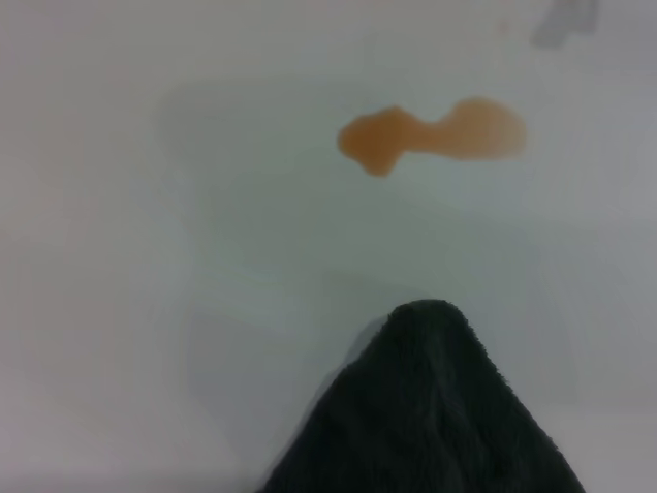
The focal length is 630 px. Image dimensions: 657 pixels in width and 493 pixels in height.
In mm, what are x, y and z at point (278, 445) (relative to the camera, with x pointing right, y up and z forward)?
(-17, -67, 211)

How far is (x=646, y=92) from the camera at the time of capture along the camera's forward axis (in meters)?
0.32

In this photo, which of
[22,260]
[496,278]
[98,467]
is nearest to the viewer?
[98,467]

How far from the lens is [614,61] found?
0.32 metres

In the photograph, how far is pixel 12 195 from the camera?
23.8 cm

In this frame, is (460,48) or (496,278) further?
(460,48)

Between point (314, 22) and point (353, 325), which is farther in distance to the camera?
point (314, 22)

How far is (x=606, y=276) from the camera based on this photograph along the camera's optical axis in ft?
0.86

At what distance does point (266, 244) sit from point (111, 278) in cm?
5.8

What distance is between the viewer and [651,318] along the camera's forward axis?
0.842 feet

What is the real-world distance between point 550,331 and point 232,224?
0.427 feet

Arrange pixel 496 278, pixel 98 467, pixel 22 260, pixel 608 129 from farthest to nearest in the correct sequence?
pixel 608 129, pixel 496 278, pixel 22 260, pixel 98 467

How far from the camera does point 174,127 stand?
26.3cm

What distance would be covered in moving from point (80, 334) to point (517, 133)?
204 mm

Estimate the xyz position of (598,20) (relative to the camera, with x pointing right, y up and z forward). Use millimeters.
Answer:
(142, 119, 337)

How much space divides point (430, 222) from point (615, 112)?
0.12m

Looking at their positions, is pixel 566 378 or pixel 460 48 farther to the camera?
pixel 460 48

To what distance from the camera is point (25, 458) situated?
0.649 ft

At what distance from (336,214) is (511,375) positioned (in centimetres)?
9.1

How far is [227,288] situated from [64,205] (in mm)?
70

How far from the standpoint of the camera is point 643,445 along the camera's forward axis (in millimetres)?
231

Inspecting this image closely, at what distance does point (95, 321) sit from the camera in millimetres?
221

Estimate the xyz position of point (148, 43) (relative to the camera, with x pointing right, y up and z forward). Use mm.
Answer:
(-80, 90, 282)
